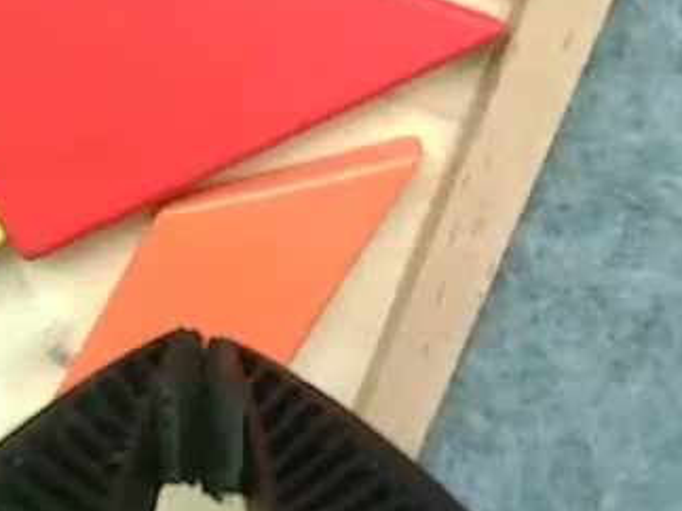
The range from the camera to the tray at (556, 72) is 12cm.
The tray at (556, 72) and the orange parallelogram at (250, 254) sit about 4cm from each other.
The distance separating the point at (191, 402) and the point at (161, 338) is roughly 1cm.
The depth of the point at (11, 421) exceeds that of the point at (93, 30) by 3cm.
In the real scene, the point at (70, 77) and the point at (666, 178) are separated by 8cm, point to point.
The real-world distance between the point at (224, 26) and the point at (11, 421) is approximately 7cm.
